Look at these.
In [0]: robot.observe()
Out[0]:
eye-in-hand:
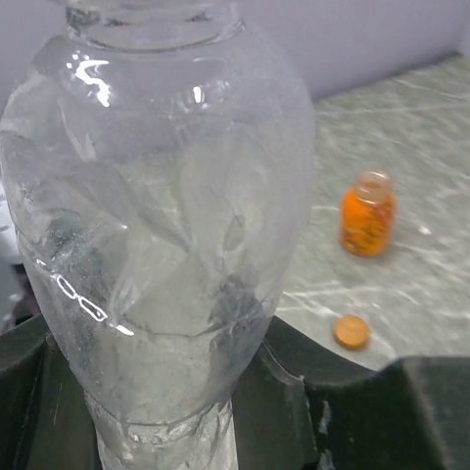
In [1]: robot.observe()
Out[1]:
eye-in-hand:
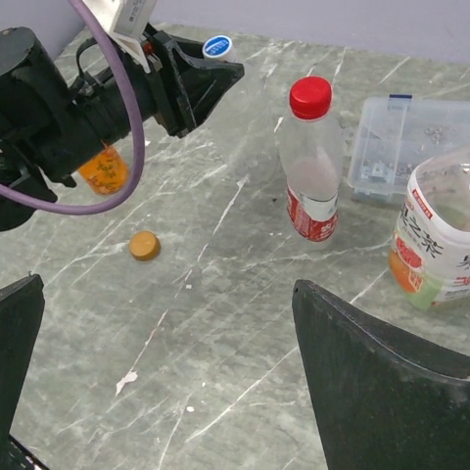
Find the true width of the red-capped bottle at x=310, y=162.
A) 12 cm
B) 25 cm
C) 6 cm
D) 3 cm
C

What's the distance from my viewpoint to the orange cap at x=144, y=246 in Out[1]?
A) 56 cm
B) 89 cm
A

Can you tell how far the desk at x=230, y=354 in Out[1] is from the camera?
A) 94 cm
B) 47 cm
B

